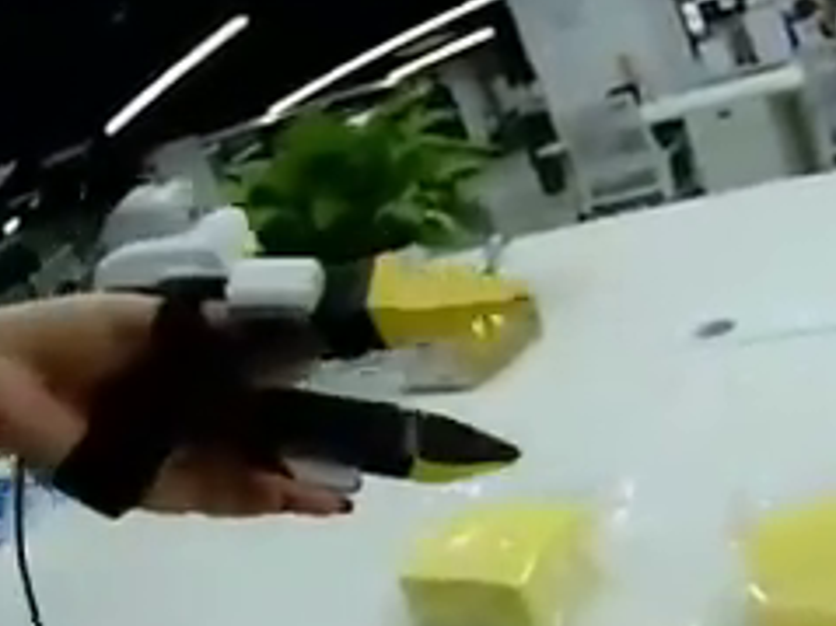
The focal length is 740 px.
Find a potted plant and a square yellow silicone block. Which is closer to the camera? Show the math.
Potted plant: at (369, 187), depth: about 85.2 cm
Square yellow silicone block: at (498, 575), depth: about 35.6 cm
Depths: 35.6 < 85.2
Closer to the camera: square yellow silicone block
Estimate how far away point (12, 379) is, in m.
0.238
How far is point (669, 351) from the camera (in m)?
0.638
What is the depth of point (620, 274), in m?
0.927
